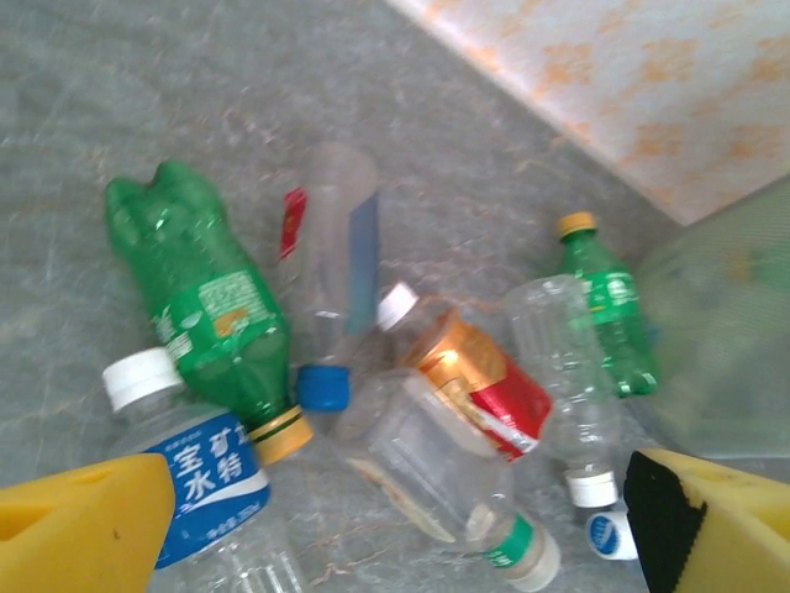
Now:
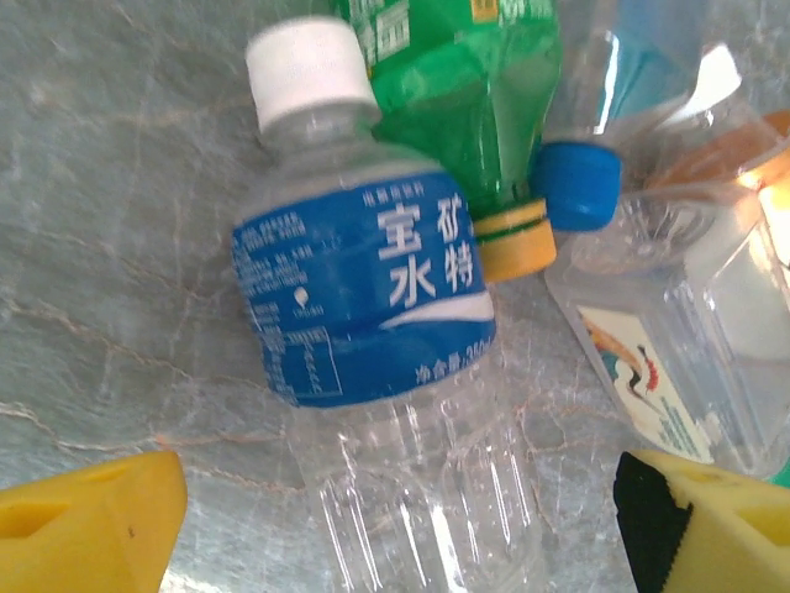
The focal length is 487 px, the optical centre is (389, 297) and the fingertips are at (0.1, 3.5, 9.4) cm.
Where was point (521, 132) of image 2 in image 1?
[271, 373]
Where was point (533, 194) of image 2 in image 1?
[297, 399]
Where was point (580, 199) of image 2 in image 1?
[323, 399]
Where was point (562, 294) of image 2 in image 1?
[339, 451]
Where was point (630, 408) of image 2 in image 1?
[408, 515]
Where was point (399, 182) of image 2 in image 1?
[187, 433]
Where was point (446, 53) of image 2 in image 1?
[212, 352]
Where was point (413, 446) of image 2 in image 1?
[215, 578]
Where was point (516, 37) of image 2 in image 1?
[246, 336]
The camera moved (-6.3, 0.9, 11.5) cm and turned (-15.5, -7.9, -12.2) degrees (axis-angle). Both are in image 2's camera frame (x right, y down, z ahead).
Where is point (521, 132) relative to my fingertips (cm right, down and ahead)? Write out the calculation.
Match in image 1: (271, 373)
Lens distortion: small
With the camera's turn undone = (271, 373) rotated by (15.5, 7.9, 12.2) degrees = (341, 222)
Disparity in x = 341 - 521 = -180 px
Pixels from centre = 341 - 389 = -48 px
Depth = (focal length × move right - pixels from centre × move ahead) / disparity = (487 × (-6.3) - (-48) × 11.5) / (-180) = (-3068.1 - (-552)) / (-180) = -2516.1 / (-180) = 14.0 cm
Right of the camera = (x - centre x) × depth / focal length = (521 - 389) × 14.0 / 487 = 3.8 cm
Down from the camera = (y - centre y) × depth / focal length = (132 - 297) × 14.0 / 487 = -4.7 cm
From the fingertips = (right, down, depth) - fingertips = (3.8, -4.7, 14.0) - (0.1, 3.5, 9.4) = (3.7, -8.2, 4.6) cm
Between the fingers? no
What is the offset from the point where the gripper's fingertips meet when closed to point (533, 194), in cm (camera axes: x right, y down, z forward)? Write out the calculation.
Match in image 1: (297, 399)
Lens distortion: small
With the camera's turn undone = (297, 399) rotated by (15.5, 7.9, 12.2) degrees = (361, 252)
Disparity in x = 361 - 533 = -172 px
Pixels from centre = 361 - 389 = -28 px
Depth = (focal length × move right - pixels from centre × move ahead) / disparity = (487 × (-6.3) - (-28) × 11.5) / (-172) = (-3068.1 - (-322)) / (-172) = -2746.1 / (-172) = 16.0 cm
Right of the camera = (x - centre x) × depth / focal length = (533 - 389) × 16.0 / 487 = 4.7 cm
Down from the camera = (y - centre y) × depth / focal length = (194 - 297) × 16.0 / 487 = -3.4 cm
From the fingertips = (right, down, depth) - fingertips = (4.7, -3.4, 16.0) - (0.1, 3.5, 9.4) = (4.6, -6.9, 6.6) cm
Between the fingers? no
